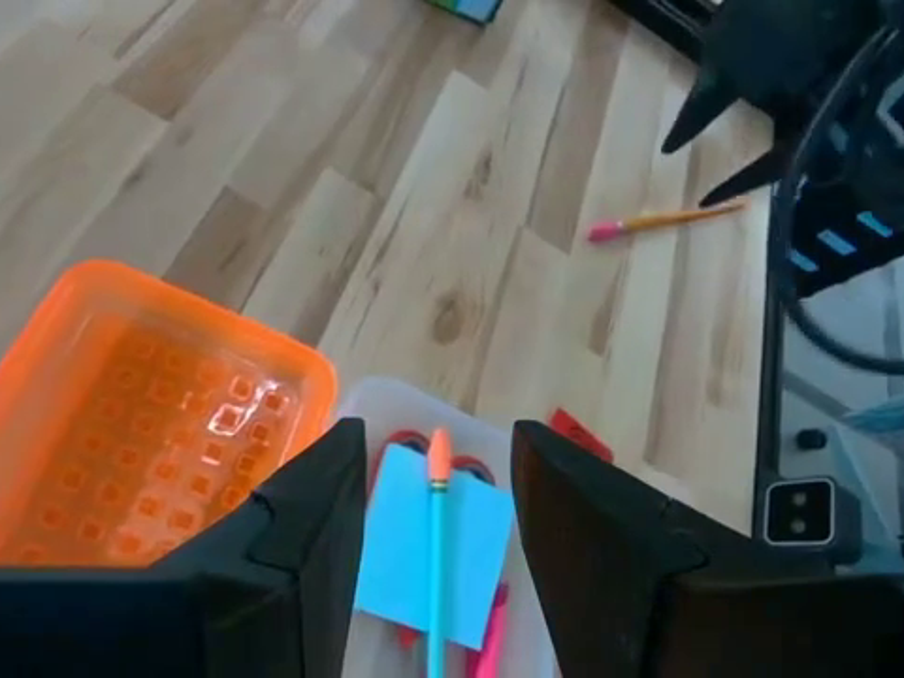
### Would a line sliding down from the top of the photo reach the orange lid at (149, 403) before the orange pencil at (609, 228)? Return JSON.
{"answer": "no"}

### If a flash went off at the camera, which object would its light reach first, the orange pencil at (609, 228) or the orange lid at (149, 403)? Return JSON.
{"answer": "the orange lid"}

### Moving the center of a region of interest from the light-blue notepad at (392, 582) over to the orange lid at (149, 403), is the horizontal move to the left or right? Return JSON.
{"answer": "left"}

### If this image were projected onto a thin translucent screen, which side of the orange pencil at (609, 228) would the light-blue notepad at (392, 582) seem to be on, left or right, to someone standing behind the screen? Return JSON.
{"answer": "right"}

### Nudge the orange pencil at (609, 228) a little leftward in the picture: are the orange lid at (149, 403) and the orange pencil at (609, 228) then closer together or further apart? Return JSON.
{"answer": "closer together"}

